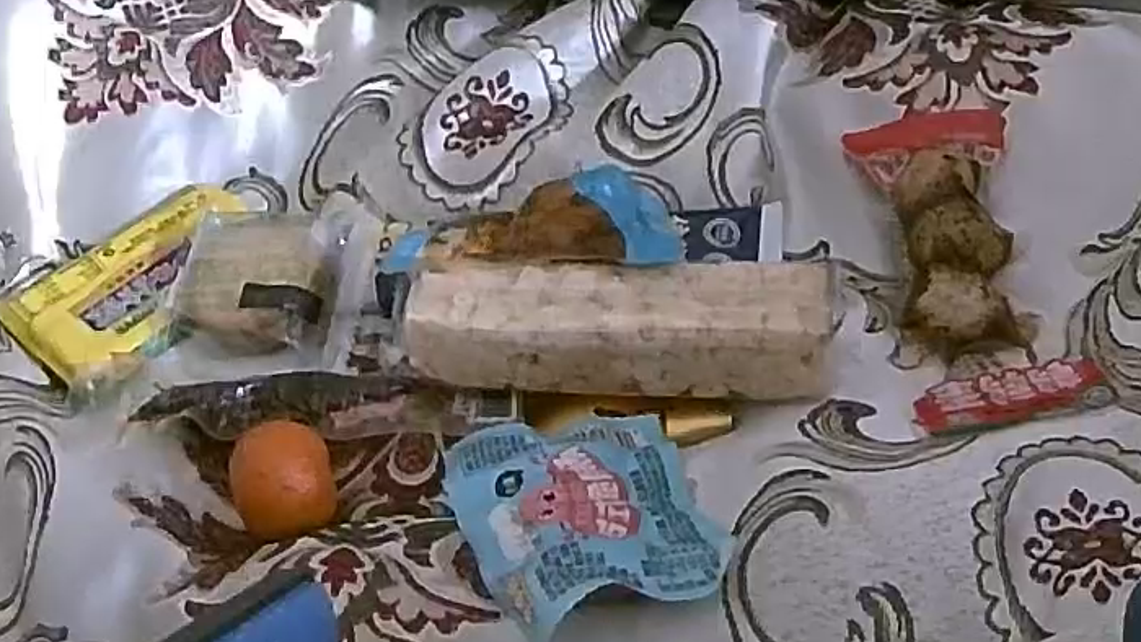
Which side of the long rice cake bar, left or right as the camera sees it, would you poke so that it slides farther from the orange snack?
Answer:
Left.
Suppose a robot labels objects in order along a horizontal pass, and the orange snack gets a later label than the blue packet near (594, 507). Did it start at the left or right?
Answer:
Right.
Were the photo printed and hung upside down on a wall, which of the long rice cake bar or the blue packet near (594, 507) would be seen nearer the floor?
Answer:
The long rice cake bar.
